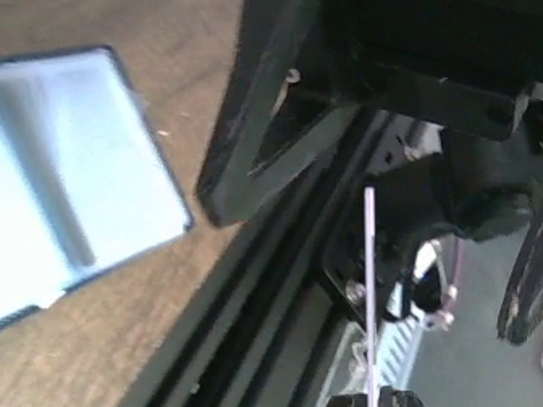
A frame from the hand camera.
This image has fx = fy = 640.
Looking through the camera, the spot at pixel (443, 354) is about 50.3 cm away.
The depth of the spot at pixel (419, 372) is 46.7 cm.
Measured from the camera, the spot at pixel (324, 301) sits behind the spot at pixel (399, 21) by 24.0 cm.
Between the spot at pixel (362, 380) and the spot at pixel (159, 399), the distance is 15.5 cm.
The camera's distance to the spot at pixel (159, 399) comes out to 30.2 cm.
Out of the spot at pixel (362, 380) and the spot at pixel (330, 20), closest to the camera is the spot at pixel (330, 20).
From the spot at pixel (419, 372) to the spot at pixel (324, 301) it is 11.4 cm.
